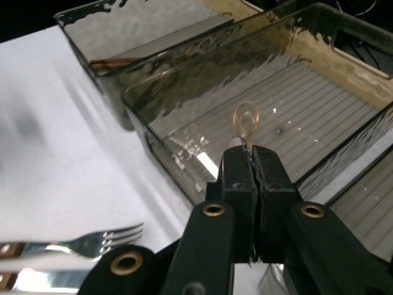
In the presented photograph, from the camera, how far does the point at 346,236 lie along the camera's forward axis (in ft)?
0.190

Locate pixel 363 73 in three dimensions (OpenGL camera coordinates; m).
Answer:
(0.198, 0.089, -0.300)

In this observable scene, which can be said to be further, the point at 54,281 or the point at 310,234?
the point at 54,281

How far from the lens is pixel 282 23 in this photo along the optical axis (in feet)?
0.968

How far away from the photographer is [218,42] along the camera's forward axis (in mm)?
290

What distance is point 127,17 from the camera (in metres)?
0.377

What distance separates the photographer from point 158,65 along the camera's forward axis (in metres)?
0.266

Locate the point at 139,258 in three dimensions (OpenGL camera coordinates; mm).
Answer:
(-12, -24, -59)

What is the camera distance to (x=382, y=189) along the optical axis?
9.10 inches

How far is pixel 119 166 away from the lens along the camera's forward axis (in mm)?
281

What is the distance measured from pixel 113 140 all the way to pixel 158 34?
202 mm

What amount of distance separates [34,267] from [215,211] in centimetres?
22.3

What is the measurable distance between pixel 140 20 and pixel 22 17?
0.859ft

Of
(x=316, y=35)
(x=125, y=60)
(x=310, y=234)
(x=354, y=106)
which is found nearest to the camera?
(x=310, y=234)

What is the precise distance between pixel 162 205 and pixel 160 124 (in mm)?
86

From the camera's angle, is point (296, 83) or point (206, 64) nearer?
point (206, 64)

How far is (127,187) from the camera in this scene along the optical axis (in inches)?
10.42

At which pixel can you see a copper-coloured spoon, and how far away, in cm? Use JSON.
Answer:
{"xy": [246, 116], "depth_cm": 30.4}
